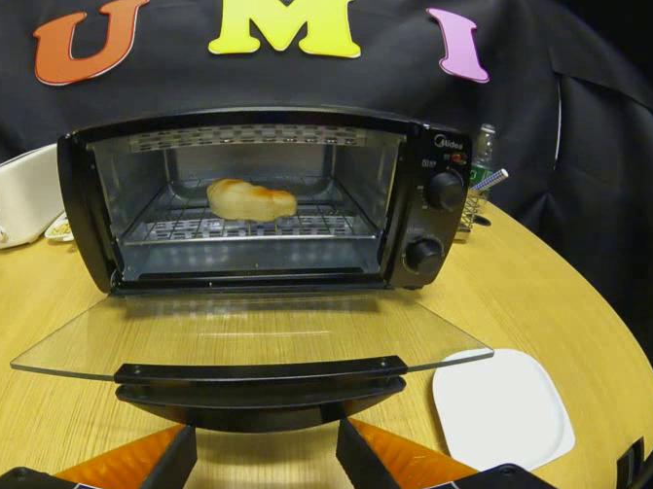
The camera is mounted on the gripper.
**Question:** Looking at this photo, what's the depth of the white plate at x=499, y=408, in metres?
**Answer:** approx. 0.185 m

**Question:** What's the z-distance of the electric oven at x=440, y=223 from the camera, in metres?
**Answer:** approx. 0.266 m

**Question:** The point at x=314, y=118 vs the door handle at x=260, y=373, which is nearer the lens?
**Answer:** the door handle at x=260, y=373

